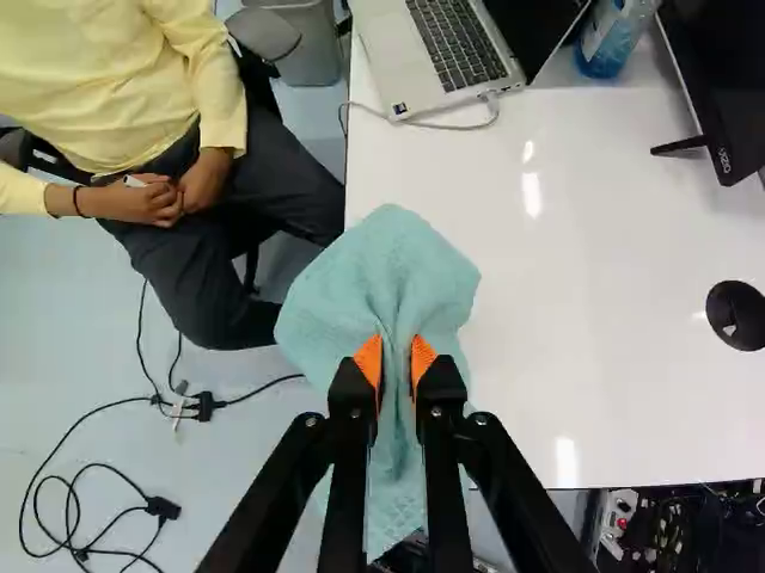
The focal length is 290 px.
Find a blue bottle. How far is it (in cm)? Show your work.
Location: (610, 39)
Edge pixels: (588, 18), (635, 45)
Size in the image = √((635 − 588)² + (45 − 18)²) = 54 px
Physical size ≈ 7.7 cm
Distance = focal length × physical size / size in the image = 290 × 7.7 / 54 = 41.4 cm
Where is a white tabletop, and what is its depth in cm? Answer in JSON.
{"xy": [562, 346], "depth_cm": 34.3}
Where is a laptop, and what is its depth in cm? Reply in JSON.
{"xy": [450, 54], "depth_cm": 45.2}
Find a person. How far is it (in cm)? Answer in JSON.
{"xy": [133, 154], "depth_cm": 58.7}
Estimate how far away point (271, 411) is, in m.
1.092
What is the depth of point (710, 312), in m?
0.345
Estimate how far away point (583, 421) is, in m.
0.318
